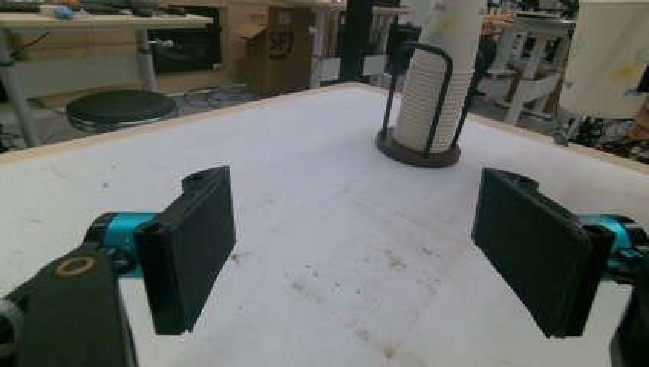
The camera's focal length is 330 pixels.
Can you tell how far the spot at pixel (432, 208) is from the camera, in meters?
0.318 m

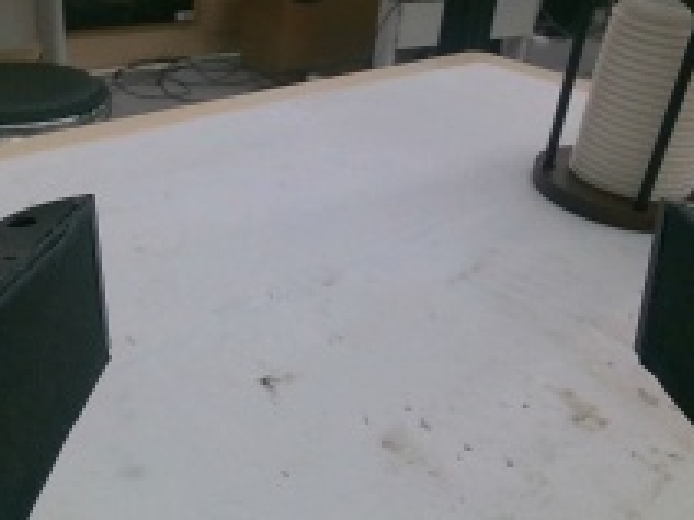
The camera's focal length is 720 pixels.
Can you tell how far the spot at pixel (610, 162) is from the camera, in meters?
0.420 m

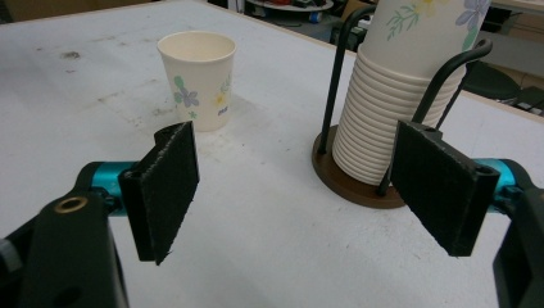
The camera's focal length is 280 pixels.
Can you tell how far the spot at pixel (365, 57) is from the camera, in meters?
0.193 m

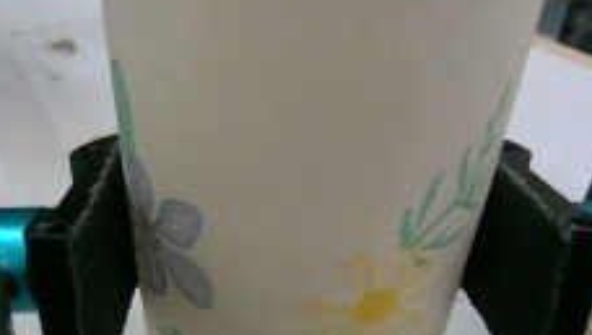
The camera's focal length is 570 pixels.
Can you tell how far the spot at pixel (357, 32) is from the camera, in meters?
0.060 m

